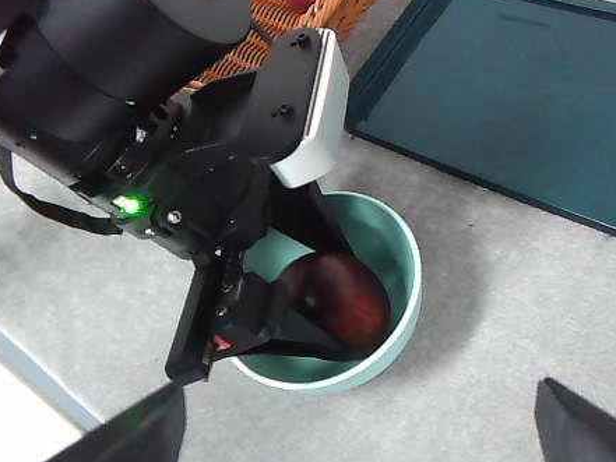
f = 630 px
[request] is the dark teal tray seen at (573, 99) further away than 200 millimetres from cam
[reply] yes
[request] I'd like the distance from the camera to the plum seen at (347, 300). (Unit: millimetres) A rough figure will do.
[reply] ~326 millimetres
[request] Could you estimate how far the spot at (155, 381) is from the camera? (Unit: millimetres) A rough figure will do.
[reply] ~417 millimetres
